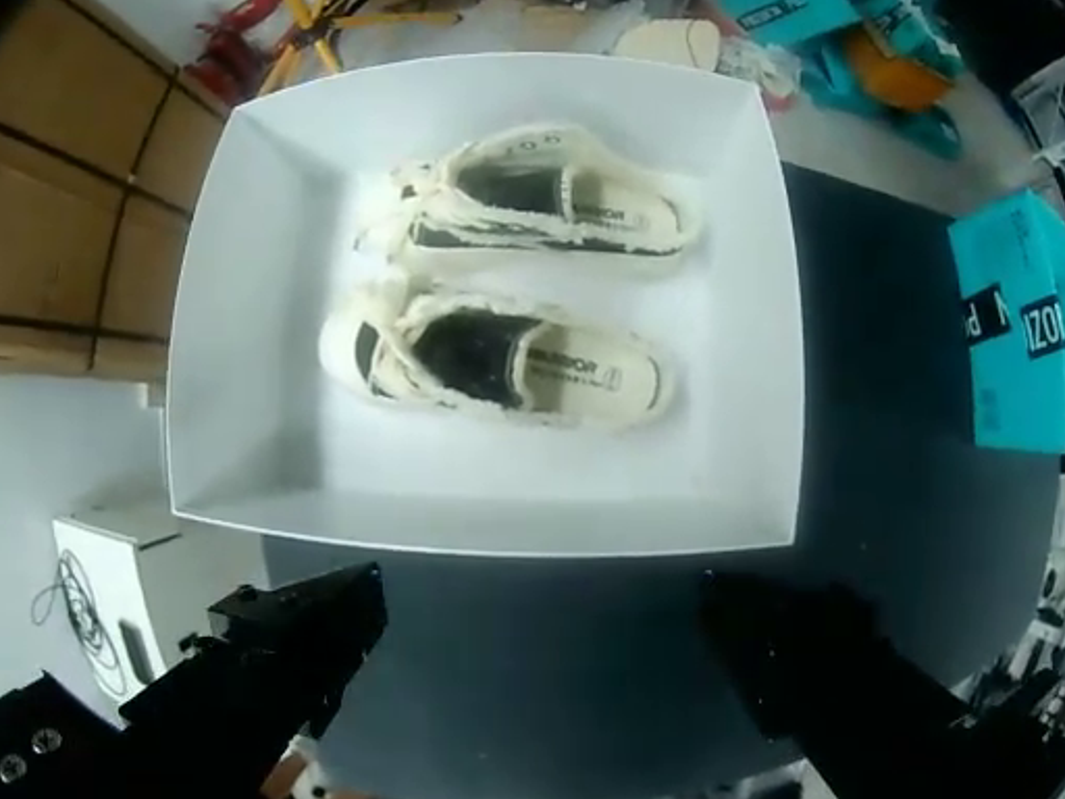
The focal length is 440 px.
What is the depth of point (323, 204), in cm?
34.3
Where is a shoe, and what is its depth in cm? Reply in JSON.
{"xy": [404, 342], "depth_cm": 27.1}
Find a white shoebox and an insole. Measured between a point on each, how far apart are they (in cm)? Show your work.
White shoebox: at (279, 450), depth ≈ 34.0 cm
Insole: at (593, 377), depth ≈ 31.5 cm
Offset across the image ≈ 27.5 cm
Depth offset = 34.0 − 31.5 = 2.5 cm
Straight-line distance = √(offset across the image² + depth offset²) = √(27.5² + 2.5²) = 27.6 cm
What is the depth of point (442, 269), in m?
0.33
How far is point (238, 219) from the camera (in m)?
0.25
